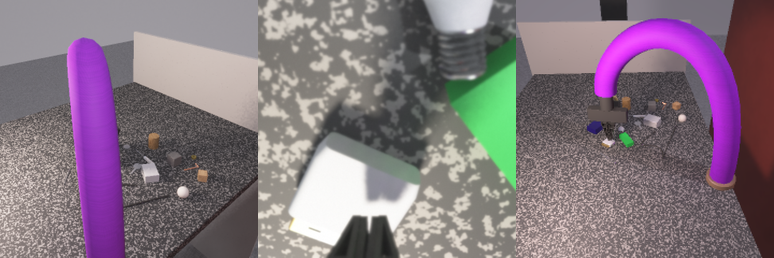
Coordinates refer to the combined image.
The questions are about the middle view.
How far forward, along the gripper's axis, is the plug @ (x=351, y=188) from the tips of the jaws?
~10 mm.
